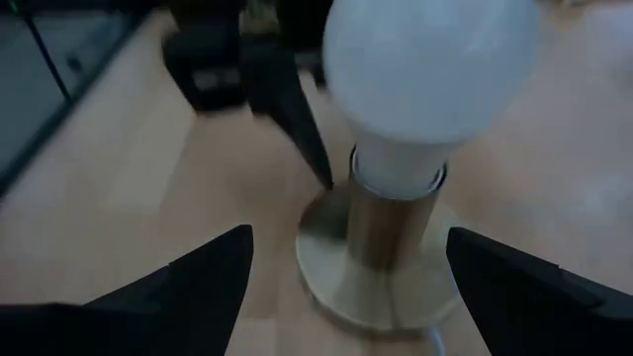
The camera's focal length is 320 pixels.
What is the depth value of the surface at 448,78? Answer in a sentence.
The surface at 448,78 sits about 8.5cm away.
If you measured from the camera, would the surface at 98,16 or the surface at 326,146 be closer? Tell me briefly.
The surface at 326,146, by the look of it.
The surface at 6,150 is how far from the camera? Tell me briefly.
25.4cm.
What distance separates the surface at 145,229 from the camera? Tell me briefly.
Maybe 20.5cm.
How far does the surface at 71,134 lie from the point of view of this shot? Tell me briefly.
Around 26.9cm.
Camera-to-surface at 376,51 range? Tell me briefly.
8.7cm.
